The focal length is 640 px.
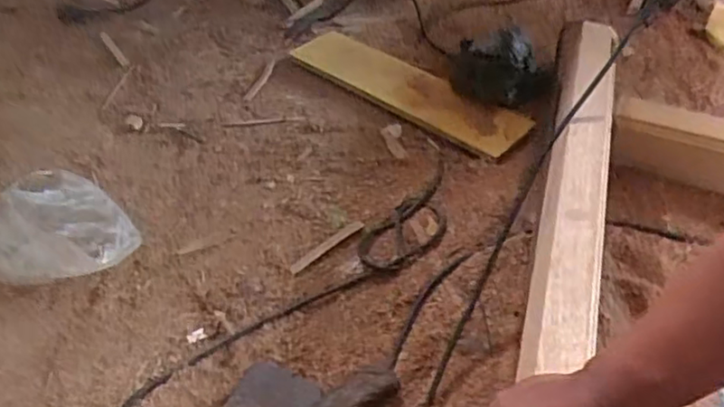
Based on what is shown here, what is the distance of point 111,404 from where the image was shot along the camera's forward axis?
29.30 inches

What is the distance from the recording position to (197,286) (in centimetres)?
85.8

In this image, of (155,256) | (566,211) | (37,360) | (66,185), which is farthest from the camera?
(66,185)

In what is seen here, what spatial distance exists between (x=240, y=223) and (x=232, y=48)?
1.557ft

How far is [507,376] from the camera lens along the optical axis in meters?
0.762

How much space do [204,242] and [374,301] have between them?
0.268 meters

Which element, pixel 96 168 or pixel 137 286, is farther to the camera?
pixel 96 168

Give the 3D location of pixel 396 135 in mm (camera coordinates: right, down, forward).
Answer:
(57, -113, 1055)

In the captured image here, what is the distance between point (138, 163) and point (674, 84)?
0.958 m

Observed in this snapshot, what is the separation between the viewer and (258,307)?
82.8 cm

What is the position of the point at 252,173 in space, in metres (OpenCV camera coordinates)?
(-0.176, -0.049, 1.014)

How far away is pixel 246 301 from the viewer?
0.833m

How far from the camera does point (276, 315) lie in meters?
0.819

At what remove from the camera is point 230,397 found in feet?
2.452

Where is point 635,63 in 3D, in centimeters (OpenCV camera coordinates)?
(51.0, -26.1, 119.5)

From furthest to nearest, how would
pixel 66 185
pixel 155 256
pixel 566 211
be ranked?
pixel 66 185
pixel 155 256
pixel 566 211

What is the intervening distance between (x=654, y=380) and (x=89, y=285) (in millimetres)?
701

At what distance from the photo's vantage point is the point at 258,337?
0.796 meters

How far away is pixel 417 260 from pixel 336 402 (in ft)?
0.753

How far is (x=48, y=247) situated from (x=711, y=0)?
1.361 m

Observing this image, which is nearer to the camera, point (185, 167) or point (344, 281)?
point (344, 281)

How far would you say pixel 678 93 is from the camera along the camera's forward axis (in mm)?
1148

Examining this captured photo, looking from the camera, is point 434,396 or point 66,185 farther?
point 66,185
